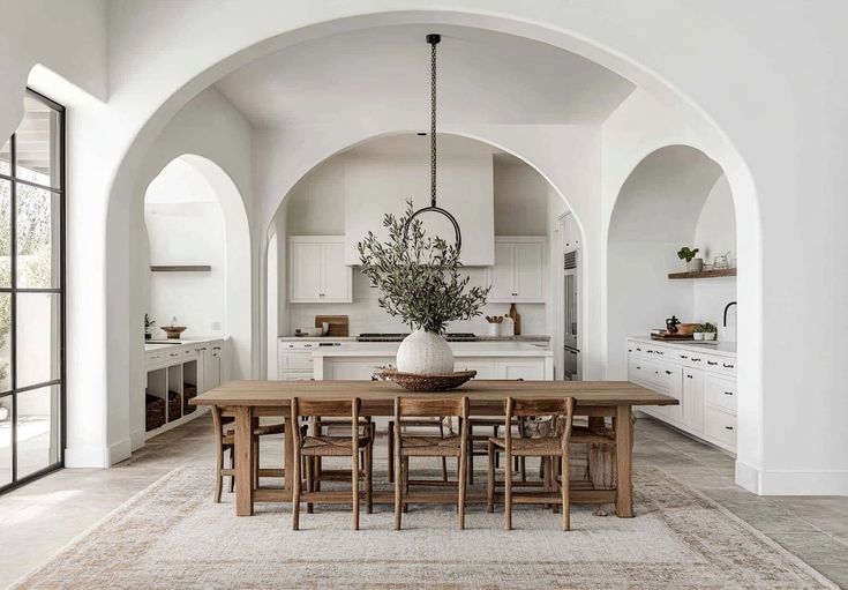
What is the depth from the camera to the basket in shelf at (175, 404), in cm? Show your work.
Edge pixels: (173, 390), (174, 420)
Physical size parallel to the image plane ≈ 30.7 cm
Apparent size = √((174 - 173)² + (420 - 390)²) = 30 px
Focal length ≈ 710 px
Depth = focal length · physical size / apparent size = 710 · 30.7 / 30 = 726.6 cm
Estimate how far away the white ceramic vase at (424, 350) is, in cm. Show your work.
Edge pixels: (395, 357), (453, 356)
Physical size parallel to the image plane ≈ 36.4 cm
Apparent size = √((453 - 395)² + (357 - 356)²) = 58 px
Depth = focal length · physical size / apparent size = 710 · 36.4 / 58 = 445.6 cm
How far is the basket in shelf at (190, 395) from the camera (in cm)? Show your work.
Edge pixels: (187, 382), (187, 414)
Physical size parallel to the image plane ≈ 34.8 cm
Apparent size = 414 - 382 = 32 px
Depth = focal length · physical size / apparent size = 710 · 34.8 / 32 = 772.1 cm
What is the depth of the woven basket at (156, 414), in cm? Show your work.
Edge pixels: (148, 393), (148, 431)
Physical size parallel to the image plane ≈ 36.2 cm
Apparent size = 431 - 393 = 38 px
Depth = focal length · physical size / apparent size = 710 · 36.2 / 38 = 676.4 cm
